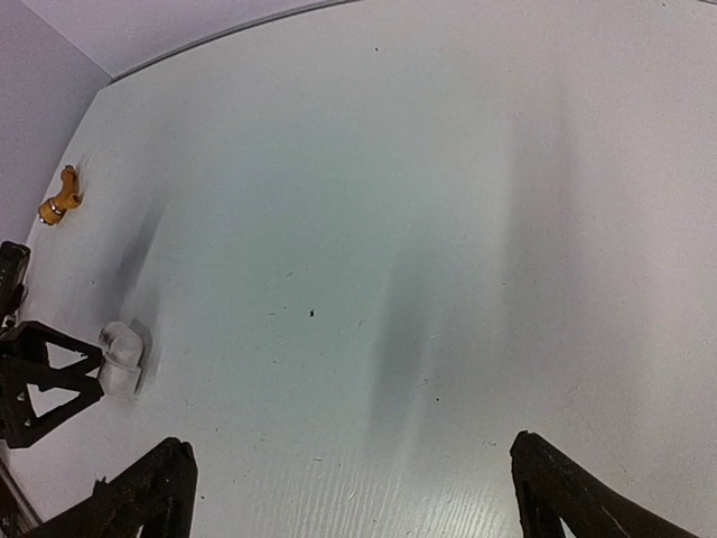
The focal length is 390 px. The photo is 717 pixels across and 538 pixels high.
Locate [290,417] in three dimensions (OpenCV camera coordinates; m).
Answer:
(-0.039, 0.098, 0.240)

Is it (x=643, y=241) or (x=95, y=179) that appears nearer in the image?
(x=643, y=241)

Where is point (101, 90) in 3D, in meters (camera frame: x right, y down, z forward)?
(-0.513, -0.369, 0.622)

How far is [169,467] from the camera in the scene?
0.273 feet

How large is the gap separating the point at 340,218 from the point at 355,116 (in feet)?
0.32

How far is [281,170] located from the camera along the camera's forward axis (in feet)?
1.03

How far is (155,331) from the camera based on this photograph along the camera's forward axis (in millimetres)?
315

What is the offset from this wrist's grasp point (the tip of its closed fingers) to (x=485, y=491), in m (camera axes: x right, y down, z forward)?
(0.073, 0.072, 0.087)

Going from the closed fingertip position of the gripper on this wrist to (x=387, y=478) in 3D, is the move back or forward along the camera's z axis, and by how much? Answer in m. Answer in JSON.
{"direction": "forward", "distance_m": 0.110}

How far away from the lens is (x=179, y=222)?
0.35 m

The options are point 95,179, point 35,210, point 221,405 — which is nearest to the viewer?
point 221,405

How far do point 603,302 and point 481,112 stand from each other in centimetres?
16.1

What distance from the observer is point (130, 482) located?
0.07 meters

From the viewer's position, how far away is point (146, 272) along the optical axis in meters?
0.35

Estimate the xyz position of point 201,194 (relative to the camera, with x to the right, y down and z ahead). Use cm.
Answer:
(-14.4, -7.2, 34.9)

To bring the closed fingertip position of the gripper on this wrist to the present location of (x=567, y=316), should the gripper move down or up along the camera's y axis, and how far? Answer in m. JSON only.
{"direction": "up", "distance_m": 0.024}

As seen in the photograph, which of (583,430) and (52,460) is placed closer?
(583,430)

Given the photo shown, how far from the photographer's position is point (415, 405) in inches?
8.41

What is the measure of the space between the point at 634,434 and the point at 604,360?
0.05 metres

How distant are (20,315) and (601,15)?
85.4cm

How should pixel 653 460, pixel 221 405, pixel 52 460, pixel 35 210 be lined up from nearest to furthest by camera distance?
pixel 653 460 < pixel 221 405 < pixel 52 460 < pixel 35 210

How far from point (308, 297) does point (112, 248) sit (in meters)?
0.28

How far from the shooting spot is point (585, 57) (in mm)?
240

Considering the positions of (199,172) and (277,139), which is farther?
(199,172)

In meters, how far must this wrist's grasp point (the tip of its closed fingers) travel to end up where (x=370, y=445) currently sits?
0.13

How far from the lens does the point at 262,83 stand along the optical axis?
0.38 meters

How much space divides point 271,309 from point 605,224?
0.762 ft
